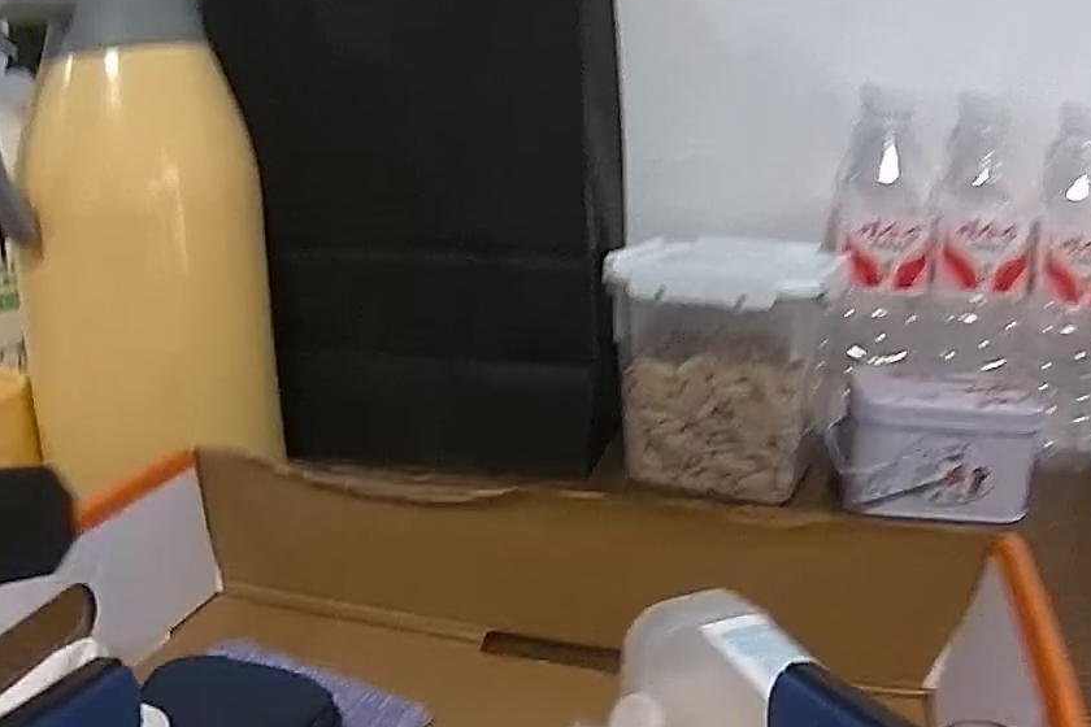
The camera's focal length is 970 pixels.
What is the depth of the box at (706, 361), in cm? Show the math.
Actual span ~ 10.5 cm
Opposite edges: (618, 348), (815, 379)
Span in pixels = sqrt((815 - 618)**2 + (379 - 348)**2) = 199 px
Distance from the camera = focal length * actual span / span in pixels = 970 * 10.5 / 199 = 51.2 cm
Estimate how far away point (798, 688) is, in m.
0.12
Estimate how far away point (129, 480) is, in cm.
36.4
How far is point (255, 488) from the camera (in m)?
0.40
